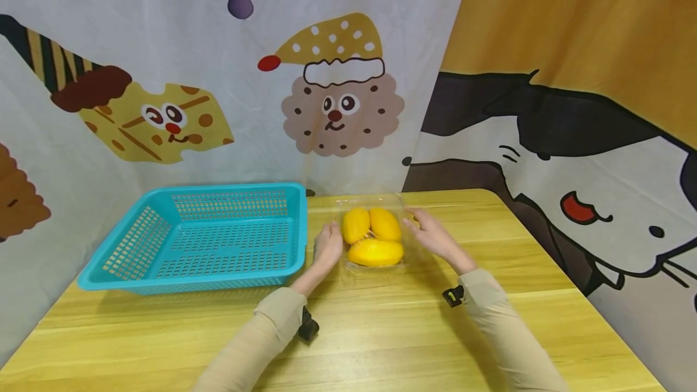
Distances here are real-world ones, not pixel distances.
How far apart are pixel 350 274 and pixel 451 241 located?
8.61 inches

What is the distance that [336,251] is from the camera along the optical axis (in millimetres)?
455

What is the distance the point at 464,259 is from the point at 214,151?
561 millimetres

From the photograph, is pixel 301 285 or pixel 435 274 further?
pixel 435 274

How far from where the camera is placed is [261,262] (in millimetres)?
541

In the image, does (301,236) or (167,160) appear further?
(167,160)

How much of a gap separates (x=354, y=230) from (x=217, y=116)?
0.39m

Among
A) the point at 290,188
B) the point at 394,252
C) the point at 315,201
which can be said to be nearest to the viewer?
the point at 394,252

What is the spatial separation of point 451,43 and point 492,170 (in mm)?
423

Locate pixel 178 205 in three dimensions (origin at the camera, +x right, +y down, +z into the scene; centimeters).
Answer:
(-38.7, 2.3, 58.7)

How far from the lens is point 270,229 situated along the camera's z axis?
0.61 meters

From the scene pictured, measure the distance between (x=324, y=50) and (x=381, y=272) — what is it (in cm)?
47.3

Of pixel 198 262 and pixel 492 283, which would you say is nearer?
pixel 492 283

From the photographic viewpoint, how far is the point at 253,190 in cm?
59.6

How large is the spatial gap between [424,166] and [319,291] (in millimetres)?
439

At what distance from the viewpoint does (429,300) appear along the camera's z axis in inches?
19.37

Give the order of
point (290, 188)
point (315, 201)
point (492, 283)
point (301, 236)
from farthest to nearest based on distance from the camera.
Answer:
point (315, 201), point (290, 188), point (301, 236), point (492, 283)

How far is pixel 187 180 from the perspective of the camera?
2.041ft

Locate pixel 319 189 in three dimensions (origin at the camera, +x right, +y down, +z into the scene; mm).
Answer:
(-73, -22, 698)

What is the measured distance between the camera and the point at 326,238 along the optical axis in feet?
1.58

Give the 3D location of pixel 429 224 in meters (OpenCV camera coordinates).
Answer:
(0.152, 0.056, 0.467)

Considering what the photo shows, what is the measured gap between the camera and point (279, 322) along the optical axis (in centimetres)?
35.1

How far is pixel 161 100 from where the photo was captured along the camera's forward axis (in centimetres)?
47.7
